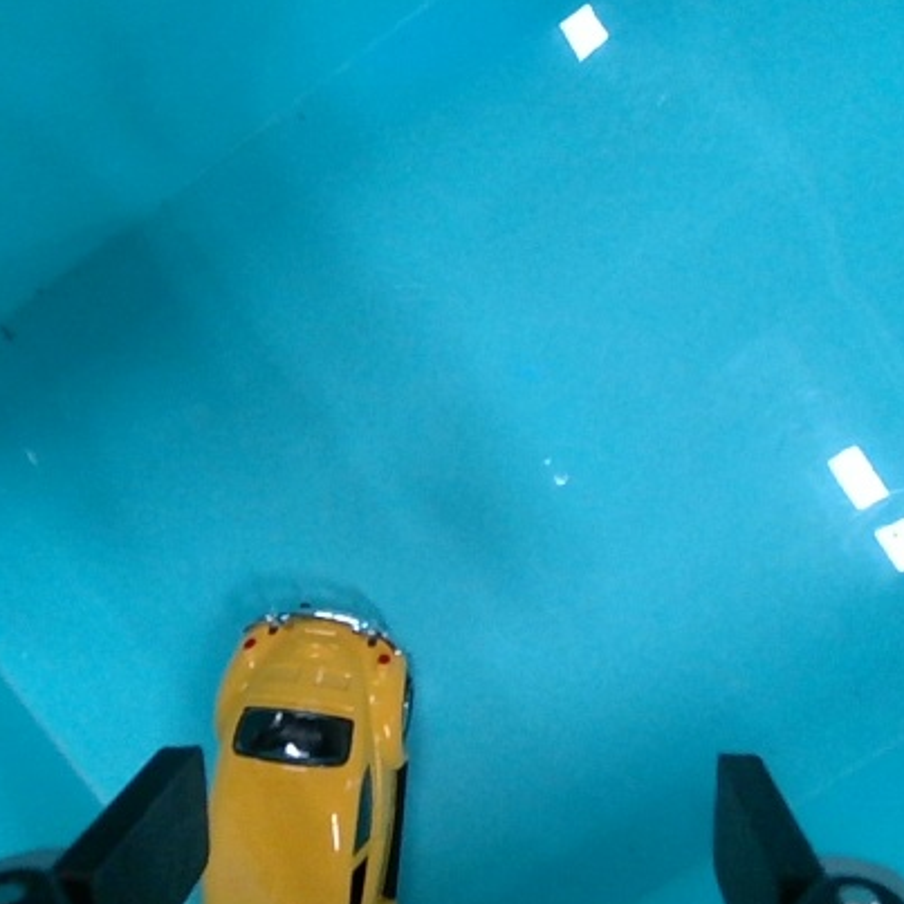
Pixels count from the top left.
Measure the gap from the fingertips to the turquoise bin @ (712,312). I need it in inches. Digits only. 4.6
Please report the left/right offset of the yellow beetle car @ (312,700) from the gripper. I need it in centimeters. left 3.8
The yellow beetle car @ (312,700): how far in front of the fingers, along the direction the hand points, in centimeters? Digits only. 3.5
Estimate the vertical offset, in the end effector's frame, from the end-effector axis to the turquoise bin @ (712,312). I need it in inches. up 3.5
